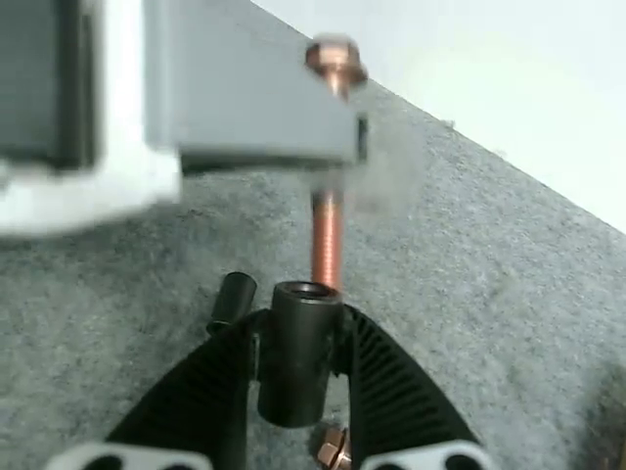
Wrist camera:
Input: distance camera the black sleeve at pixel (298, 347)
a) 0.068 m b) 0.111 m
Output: b
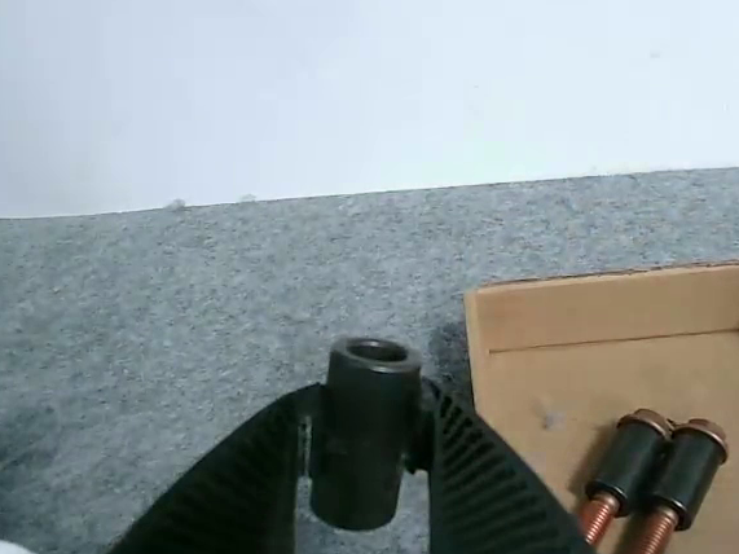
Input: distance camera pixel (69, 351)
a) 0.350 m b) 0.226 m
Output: a
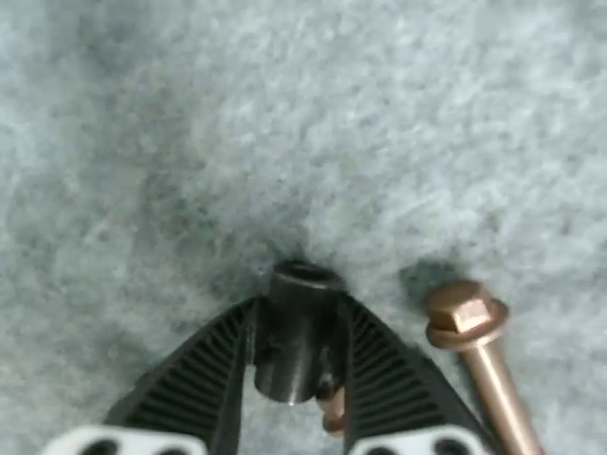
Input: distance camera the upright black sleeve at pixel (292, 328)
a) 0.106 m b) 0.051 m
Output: a
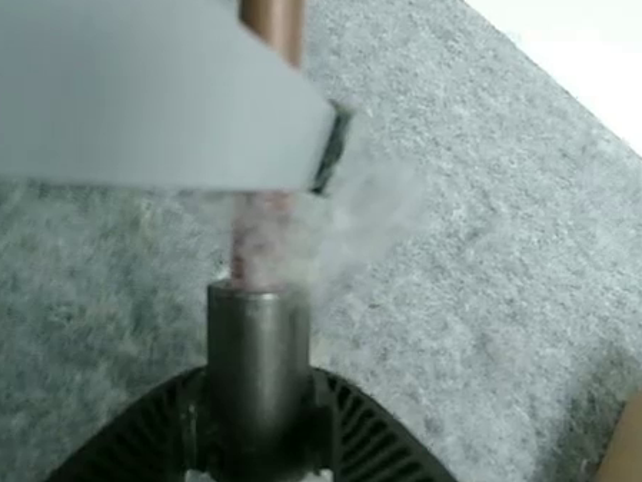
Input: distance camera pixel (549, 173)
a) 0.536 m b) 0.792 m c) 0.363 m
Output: c
